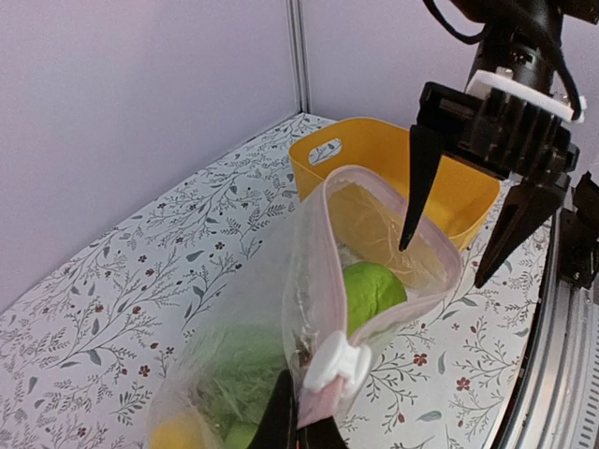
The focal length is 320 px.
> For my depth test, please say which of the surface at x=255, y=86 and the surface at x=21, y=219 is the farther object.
the surface at x=255, y=86
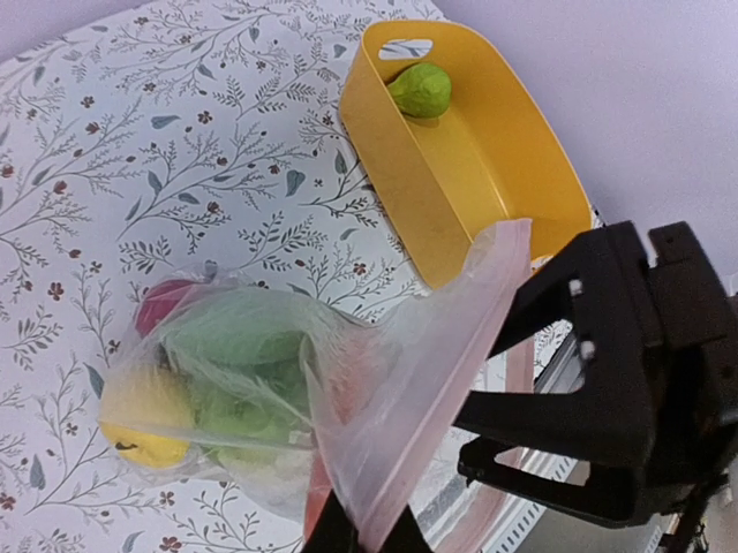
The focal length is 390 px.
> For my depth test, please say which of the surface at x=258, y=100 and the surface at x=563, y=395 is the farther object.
the surface at x=258, y=100
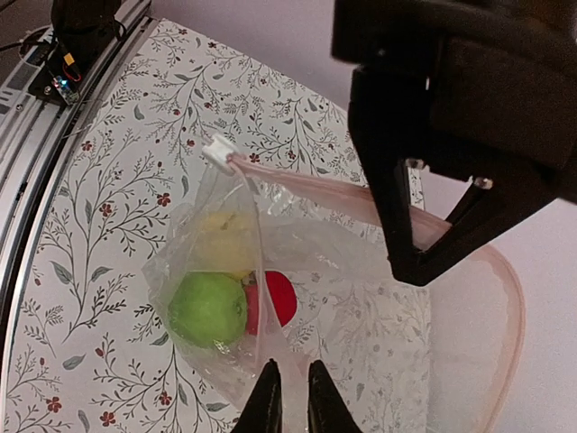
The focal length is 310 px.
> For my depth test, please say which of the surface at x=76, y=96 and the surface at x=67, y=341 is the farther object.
the surface at x=76, y=96
